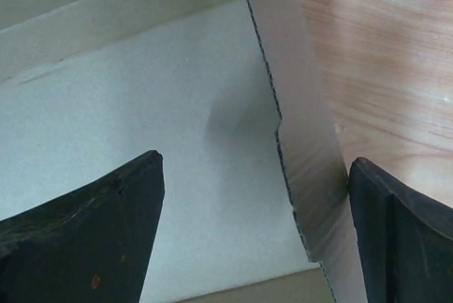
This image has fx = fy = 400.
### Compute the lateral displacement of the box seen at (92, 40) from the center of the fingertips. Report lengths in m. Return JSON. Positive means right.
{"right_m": -0.071}

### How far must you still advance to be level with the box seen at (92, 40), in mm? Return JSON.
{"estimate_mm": 51}

